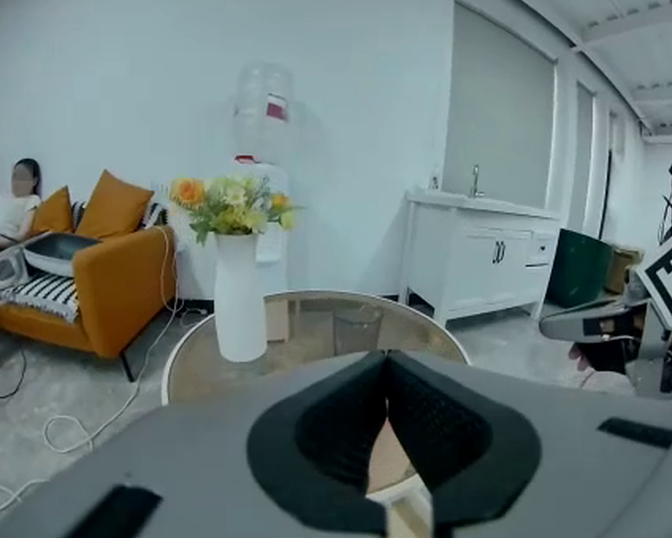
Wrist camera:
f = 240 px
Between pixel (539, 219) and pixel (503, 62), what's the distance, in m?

I get 1.50 m.

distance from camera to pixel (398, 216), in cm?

About 145 cm from the camera.

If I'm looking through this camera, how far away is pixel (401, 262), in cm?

Looks like 155 cm.

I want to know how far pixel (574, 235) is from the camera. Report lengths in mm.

Its depth is about 1209 mm.

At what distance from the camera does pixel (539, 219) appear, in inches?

That's 43 in.

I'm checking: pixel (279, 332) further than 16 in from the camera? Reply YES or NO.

YES

